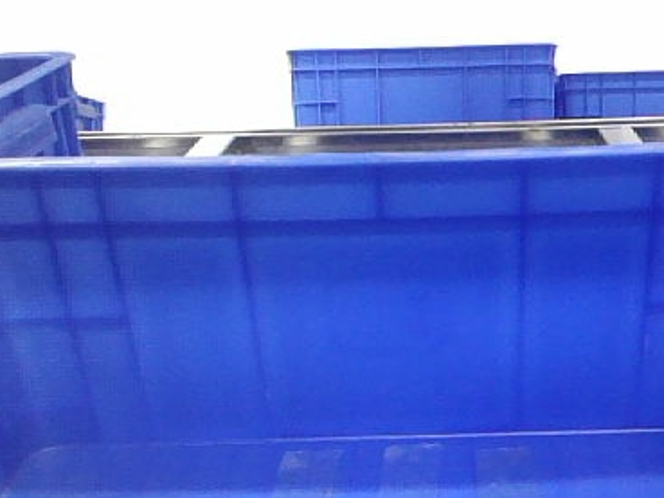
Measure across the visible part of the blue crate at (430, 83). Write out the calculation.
Actual size: about 36.8 cm
Edge pixels: (293, 89), (555, 81)
Size in pixels = sqrt((555 - 293)^2 + (89 - 81)^2) = 262 px
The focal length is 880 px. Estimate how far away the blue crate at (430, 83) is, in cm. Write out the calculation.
Distance = focal length * actual size / size in pixels = 880 * 36.8 / 262 = 123.6 cm
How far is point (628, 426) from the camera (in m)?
0.472
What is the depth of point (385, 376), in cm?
45.6
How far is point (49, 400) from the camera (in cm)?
46.1
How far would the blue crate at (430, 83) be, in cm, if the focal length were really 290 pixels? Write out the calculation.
Distance = focal length * actual size / size in pixels = 290 * 36.8 / 262 = 40.7 cm
